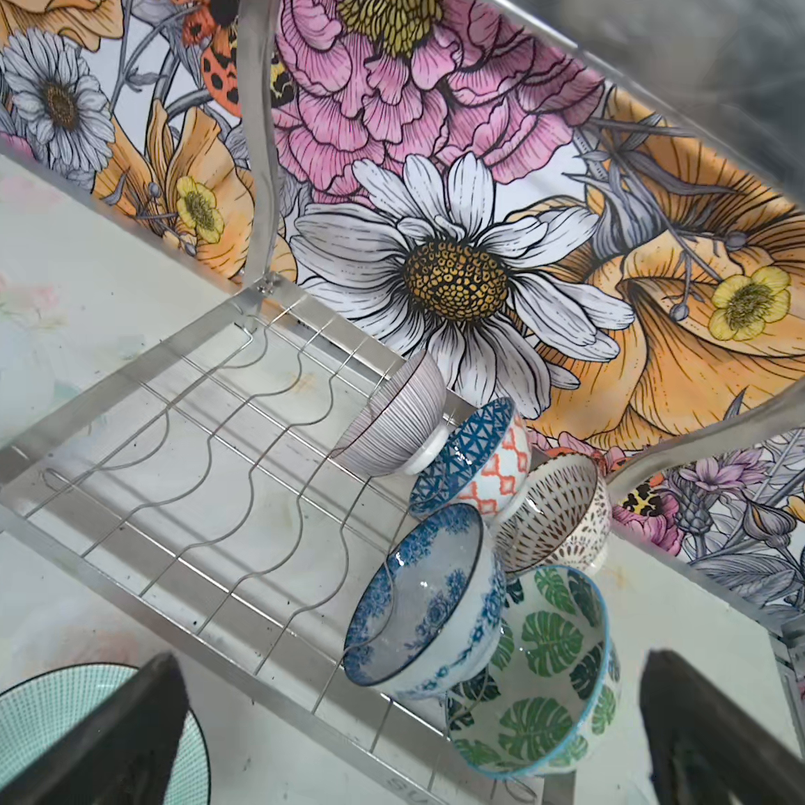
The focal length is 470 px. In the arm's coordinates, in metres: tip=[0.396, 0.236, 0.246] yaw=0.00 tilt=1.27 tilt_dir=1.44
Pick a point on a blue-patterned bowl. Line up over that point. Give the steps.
Blue-patterned bowl: at (11, 730)
Going straight down, the gripper lands: below the picture
Offset right in the picture ≈ -0.107 m
Offset up in the picture ≈ 0.022 m
Picture right, in the arm's axes = (cos(yaw), sin(yaw)) = (cos(0.00), sin(0.00)) = (1.000, 0.000)
Picture up, in the arm's axes = (-sin(yaw), cos(yaw)) = (0.000, 1.000)
Move = offset right × picture right + offset up × picture up = -0.107 × (1.000, 0.000) + 0.022 × (0.000, 1.000) = (-0.107, 0.022) m
New position = tip + move = (0.396, 0.236) + (-0.107, 0.022) = (0.289, 0.258) m
Length of the move = √((-0.107)² + 0.022²) = 0.109 m
Lined up already (within 0.02 m)? 0.109 ≥ 0.02, so no
